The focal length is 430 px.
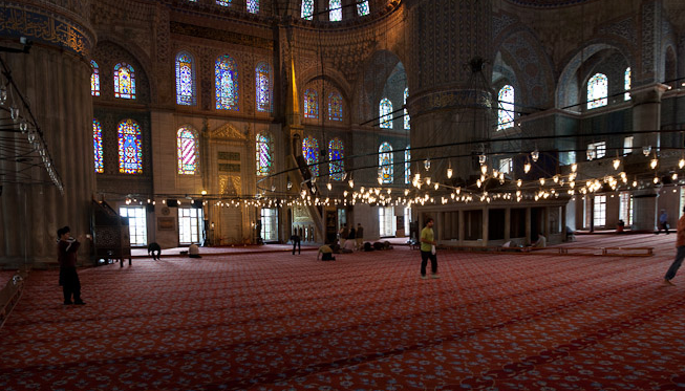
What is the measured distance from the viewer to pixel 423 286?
19.7 feet

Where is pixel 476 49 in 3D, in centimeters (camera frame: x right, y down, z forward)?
(398, -442, 1322)

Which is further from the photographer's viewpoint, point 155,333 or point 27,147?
point 27,147

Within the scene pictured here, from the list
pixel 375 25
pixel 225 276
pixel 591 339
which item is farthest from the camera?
pixel 375 25

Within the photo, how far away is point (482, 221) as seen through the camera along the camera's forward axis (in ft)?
43.0

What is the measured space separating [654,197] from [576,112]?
13.3 feet

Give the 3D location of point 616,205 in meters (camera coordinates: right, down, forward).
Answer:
(11.69, 0.40, 19.76)

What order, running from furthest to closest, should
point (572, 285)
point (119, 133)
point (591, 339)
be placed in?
point (119, 133)
point (572, 285)
point (591, 339)

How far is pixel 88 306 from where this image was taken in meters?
4.69

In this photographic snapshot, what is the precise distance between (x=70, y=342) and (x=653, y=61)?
1764cm

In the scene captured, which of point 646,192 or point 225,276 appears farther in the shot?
point 646,192

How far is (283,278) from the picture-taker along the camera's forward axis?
710 cm

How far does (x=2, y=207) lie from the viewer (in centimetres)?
749

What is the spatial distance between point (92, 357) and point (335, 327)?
6.27 ft

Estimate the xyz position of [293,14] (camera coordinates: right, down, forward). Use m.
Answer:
(-2.13, -7.62, 17.70)

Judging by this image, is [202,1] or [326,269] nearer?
[326,269]

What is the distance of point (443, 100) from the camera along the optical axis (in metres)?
13.3

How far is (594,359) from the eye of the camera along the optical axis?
3072 mm

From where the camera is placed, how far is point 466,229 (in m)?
13.2

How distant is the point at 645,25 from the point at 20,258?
18.8 metres

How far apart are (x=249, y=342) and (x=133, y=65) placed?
14483mm

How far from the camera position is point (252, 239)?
16636mm

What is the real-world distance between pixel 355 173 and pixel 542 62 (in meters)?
8.54
